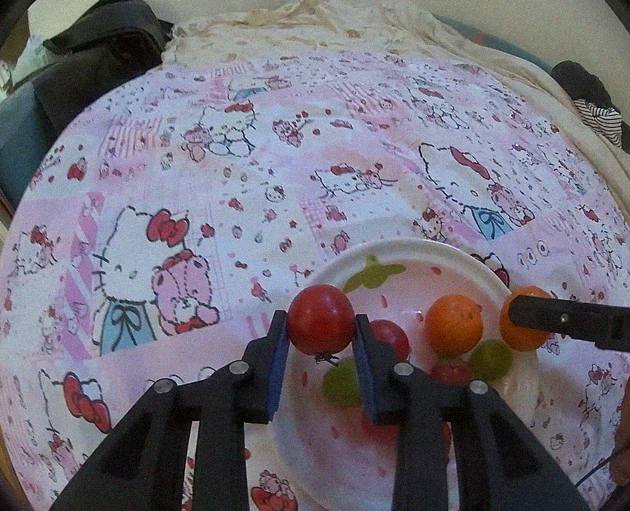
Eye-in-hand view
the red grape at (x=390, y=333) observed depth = 141 millimetres
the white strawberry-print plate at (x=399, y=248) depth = 178 millimetres
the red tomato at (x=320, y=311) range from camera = 104 millimetres
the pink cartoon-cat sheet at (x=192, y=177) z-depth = 213 millimetres
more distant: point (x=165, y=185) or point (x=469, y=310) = Point (x=165, y=185)
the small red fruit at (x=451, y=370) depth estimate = 129 millimetres
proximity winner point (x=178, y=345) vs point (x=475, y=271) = Point (x=178, y=345)
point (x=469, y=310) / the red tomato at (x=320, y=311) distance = 105 millimetres
